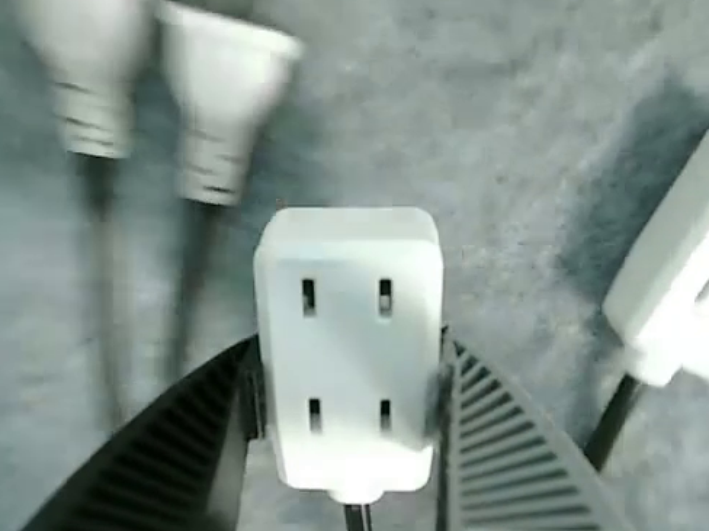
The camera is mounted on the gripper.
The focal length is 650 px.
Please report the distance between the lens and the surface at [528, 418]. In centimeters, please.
~10.6 cm

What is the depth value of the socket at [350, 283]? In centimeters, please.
~11.5 cm

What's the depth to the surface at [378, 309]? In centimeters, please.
~11.7 cm

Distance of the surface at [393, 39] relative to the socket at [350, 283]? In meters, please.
~0.088 m

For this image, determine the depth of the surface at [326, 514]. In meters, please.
~0.206 m

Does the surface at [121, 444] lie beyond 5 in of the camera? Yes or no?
no

